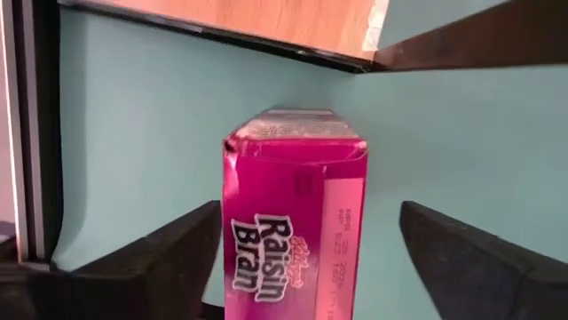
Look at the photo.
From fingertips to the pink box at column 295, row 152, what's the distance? The distance from the fingertips to the pink box at column 295, row 152 is 42 millimeters.
